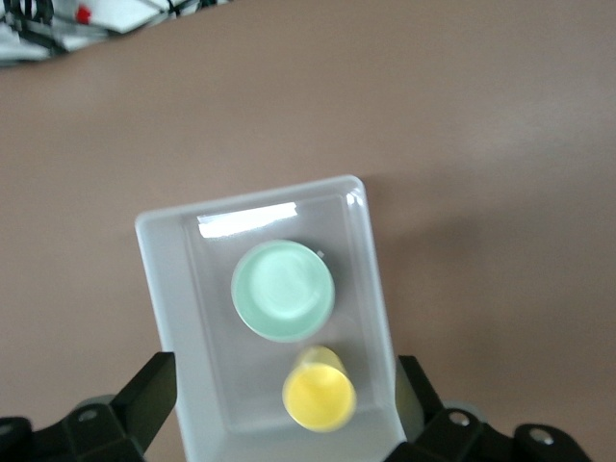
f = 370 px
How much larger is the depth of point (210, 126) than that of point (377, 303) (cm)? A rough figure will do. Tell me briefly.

Estimated 8 centimeters.

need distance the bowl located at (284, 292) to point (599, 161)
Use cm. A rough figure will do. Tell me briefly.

Best guess: 44 centimeters.

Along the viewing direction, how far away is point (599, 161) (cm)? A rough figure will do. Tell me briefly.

Maybe 47 centimeters.

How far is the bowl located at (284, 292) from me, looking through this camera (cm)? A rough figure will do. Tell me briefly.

Approximately 49 centimeters.

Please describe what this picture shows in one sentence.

The picture shows a white tray holding a mint-green bowl and a yellow cup on a brown surface, with the black fingers of a gripper at the bottom and some dark cables in the upper left corner.

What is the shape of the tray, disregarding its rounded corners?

Rectangular

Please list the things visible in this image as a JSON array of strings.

["white tray", "mint-green bowl", "yellow cup", "brown surface", "black gripper fingers", "dark cables", "small red object"]

